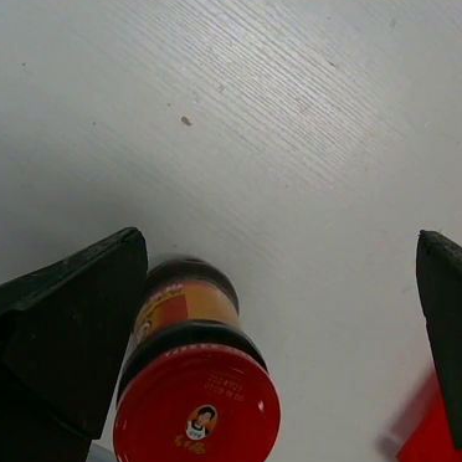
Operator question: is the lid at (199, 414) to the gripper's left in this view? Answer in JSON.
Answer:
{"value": true}
